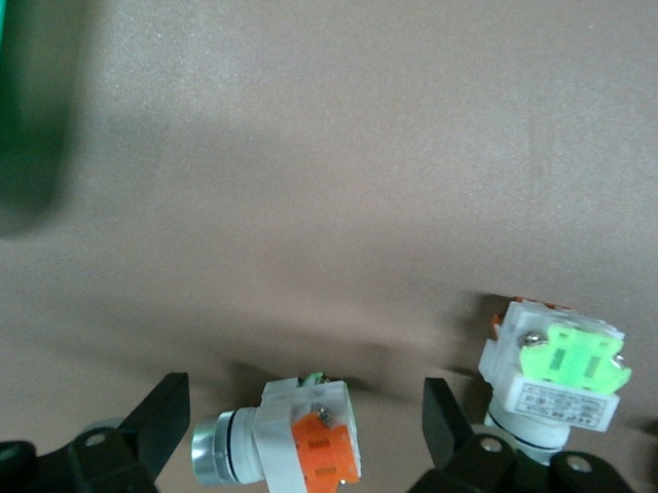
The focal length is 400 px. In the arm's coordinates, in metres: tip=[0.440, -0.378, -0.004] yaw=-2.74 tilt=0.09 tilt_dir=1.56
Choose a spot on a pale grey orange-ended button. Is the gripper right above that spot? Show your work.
Pale grey orange-ended button: pixel (293, 447)
Where the gripper would land: (307, 401)
Gap right in the image ≈ -0.002 m
Gap up in the image ≈ -0.005 m
Image right, in the arm's axes = (cos(yaw), sin(yaw)) = (cos(-2.74), sin(-2.74)) = (-0.920, -0.391)
Image up, in the arm's axes = (-sin(yaw), cos(yaw)) = (0.391, -0.920)
Move = gap right × image right + gap up × image up = -0.002 × (-0.920, -0.391) + (-0.005) × (0.391, -0.920) = (0.000, 0.005) m
Goal = tip + move = (0.440, -0.378) + (0.000, 0.005) = (0.440, -0.373) m
Length of the move = √(0.000² + 0.005²) = 0.005 m
Lined up (within 0.02 m)? 0.005 < 0.02, so yes
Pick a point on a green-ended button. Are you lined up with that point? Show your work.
Green-ended button: pixel (560, 371)
Where the gripper would land: (307, 401)
Gap right in the image ≈ 0.089 m
Gap up in the image ≈ 0.025 m
Image right, in the arm's axes = (cos(yaw), sin(yaw)) = (cos(-2.74), sin(-2.74)) = (-0.920, -0.391)
Image up, in the arm's axes = (-sin(yaw), cos(yaw)) = (0.391, -0.920)
Move = gap right × image right + gap up × image up = 0.089 × (-0.920, -0.391) + 0.025 × (0.391, -0.920) = (-0.072, -0.058) m
Goal = tip + move = (0.440, -0.378) + (-0.072, -0.058) = (0.368, -0.436) m
Length of the move = √((-0.072)² + (-0.058)²) = 0.092 m
Lined up (within 0.02 m)? 0.092 ≥ 0.02, so no
